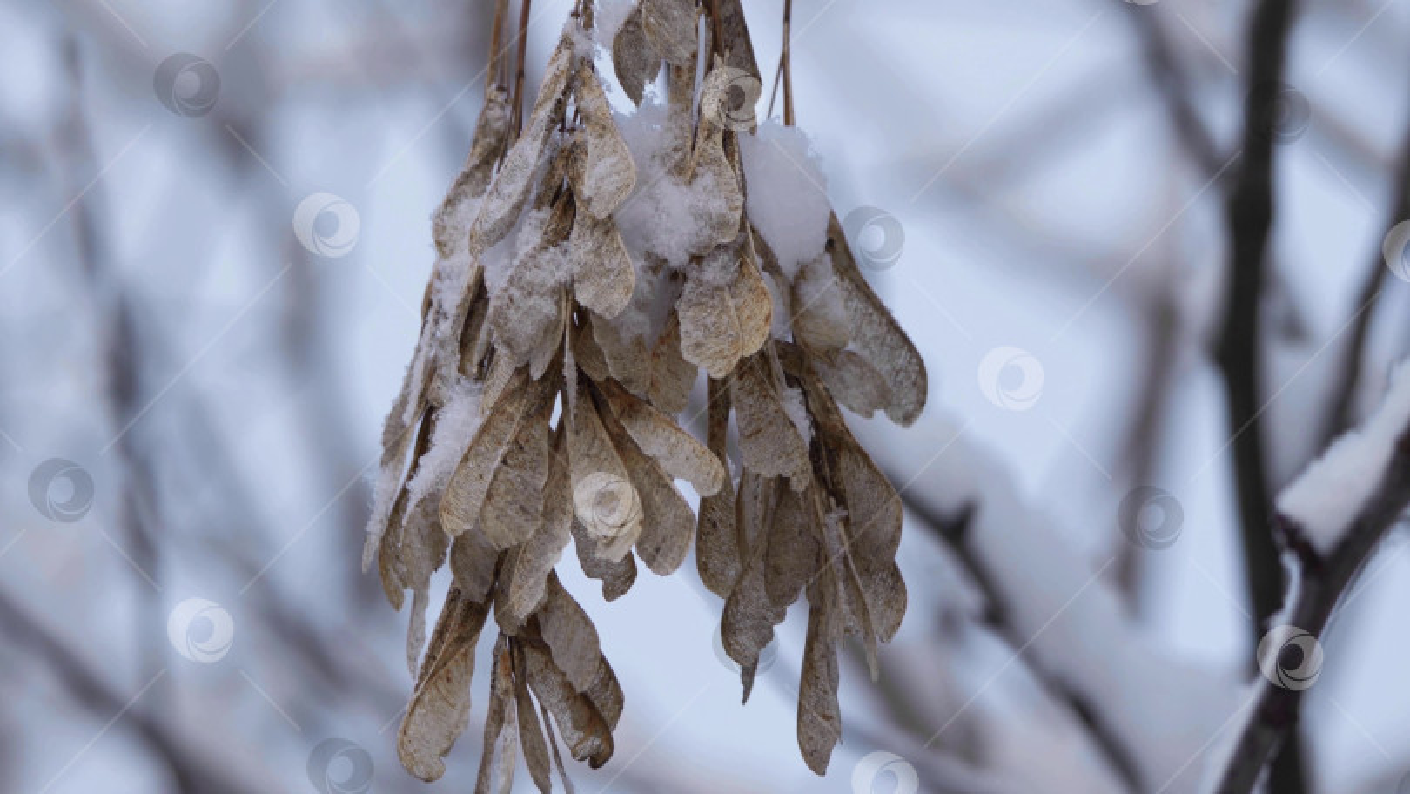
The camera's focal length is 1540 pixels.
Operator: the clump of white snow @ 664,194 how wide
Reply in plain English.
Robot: The clump of white snow @ 664,194 has a width of 1.5 cm.
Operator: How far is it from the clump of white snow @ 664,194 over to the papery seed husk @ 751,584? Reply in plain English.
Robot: The 3D distance between the clump of white snow @ 664,194 and the papery seed husk @ 751,584 comes to 6.2 cm.
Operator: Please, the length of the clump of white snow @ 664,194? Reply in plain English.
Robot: Tip to tip, the clump of white snow @ 664,194 measures about 2.4 cm.
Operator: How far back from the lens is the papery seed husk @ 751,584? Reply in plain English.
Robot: Along the camera's viewing axis, the papery seed husk @ 751,584 is 23.5 cm out.
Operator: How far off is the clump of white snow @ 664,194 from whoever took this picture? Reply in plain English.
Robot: The range from the camera to the clump of white snow @ 664,194 is 21.3 cm.
